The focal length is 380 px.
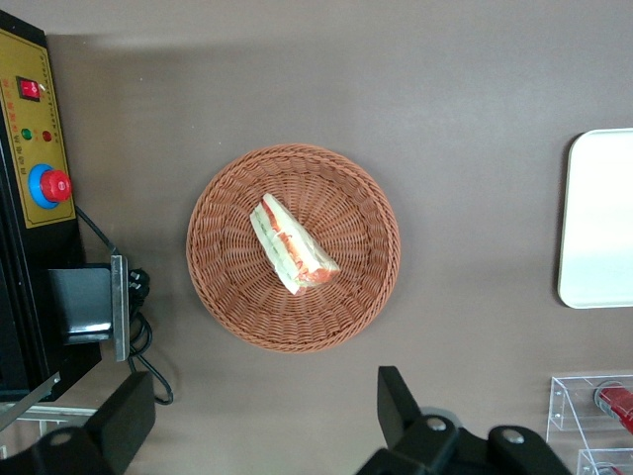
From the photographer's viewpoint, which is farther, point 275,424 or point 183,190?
point 275,424

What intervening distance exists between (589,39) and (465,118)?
0.190 meters

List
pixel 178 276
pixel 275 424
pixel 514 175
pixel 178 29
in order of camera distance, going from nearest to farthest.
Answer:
pixel 178 29
pixel 514 175
pixel 178 276
pixel 275 424

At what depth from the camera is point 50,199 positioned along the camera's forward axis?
0.494 m

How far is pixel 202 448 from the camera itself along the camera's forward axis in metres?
0.654

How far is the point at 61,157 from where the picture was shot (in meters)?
0.540

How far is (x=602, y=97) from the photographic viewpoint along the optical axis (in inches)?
20.93

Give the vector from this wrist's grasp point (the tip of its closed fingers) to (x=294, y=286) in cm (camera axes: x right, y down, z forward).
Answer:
(-1.8, 0.0, 29.4)

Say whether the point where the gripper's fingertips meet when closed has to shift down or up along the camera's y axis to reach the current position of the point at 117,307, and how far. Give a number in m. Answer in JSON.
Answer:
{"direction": "down", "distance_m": 0.036}

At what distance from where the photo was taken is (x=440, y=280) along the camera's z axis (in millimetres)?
588

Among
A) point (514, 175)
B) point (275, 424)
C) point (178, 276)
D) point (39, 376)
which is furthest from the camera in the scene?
point (275, 424)

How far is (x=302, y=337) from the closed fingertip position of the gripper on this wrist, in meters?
0.409

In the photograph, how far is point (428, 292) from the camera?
592 mm

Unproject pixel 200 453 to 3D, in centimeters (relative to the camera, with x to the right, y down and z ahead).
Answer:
(-20.5, 36.3, 65.6)

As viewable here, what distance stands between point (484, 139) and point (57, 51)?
1.997ft

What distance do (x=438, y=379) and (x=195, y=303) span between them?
40.9 cm

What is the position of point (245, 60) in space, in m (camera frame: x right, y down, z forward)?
(-0.102, -0.251, 0.528)

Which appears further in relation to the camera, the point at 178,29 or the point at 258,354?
the point at 258,354

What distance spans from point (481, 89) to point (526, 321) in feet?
1.174

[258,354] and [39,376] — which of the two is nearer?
[39,376]

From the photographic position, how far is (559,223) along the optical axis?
0.568 meters

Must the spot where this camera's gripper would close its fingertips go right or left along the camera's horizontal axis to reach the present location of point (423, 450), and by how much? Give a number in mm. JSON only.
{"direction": "right", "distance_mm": 38}

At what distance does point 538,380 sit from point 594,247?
229 mm

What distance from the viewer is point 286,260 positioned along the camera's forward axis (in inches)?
18.41

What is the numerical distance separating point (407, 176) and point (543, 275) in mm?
261

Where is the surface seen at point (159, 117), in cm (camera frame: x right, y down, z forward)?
(-22.7, -17.9, 54.4)

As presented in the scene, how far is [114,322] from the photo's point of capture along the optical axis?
0.523 meters
